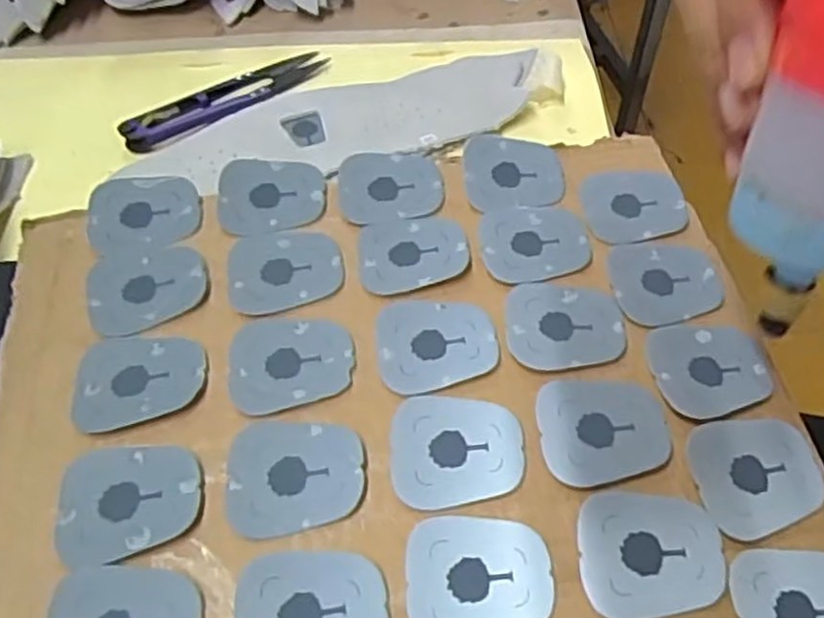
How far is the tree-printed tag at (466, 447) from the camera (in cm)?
21.7
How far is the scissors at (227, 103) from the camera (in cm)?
34.8
